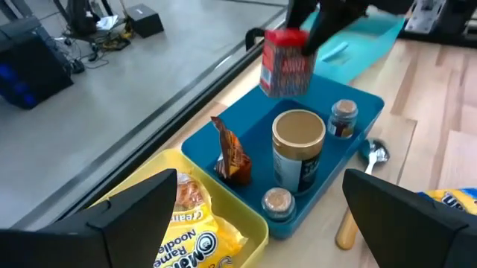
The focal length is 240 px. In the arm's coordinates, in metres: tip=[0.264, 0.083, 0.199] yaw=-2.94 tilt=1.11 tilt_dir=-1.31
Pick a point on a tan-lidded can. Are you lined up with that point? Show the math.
Tan-lidded can: at (298, 144)
Spot straight below the gripper: below the picture
Offset right in the picture: about 0.038 m
Offset up in the picture: about 0.109 m
Picture right, in the arm's axes = (cos(yaw), sin(yaw)) = (cos(-2.94), sin(-2.94)) = (-0.980, -0.200)
Picture up, in the arm's axes = (-sin(yaw), cos(yaw)) = (0.200, -0.980)
Move = offset right * picture right + offset up * picture up = 0.038 * (-0.980, -0.200) + 0.109 * (0.200, -0.980) = (-0.015, -0.114) m
New position = tip + move = (0.264, 0.083) + (-0.015, -0.114) = (0.249, -0.031) m
Distance to move = sqrt((-0.015)^2 + (-0.114)^2) = 0.115 m
Lined up (within 0.02 m)? 0.115 >= 0.02, so no
